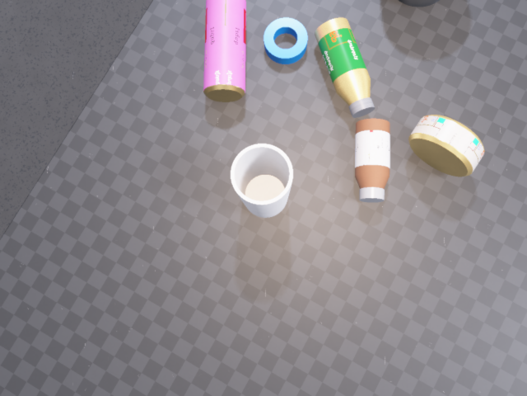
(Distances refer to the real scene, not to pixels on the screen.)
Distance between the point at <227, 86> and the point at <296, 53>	11 centimeters
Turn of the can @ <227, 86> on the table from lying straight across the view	90 degrees
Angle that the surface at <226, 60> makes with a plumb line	78 degrees
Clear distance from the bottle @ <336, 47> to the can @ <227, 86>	9 centimeters
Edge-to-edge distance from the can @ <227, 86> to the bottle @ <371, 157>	15 centimeters
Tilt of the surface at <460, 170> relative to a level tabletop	90 degrees
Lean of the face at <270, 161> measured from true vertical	2 degrees
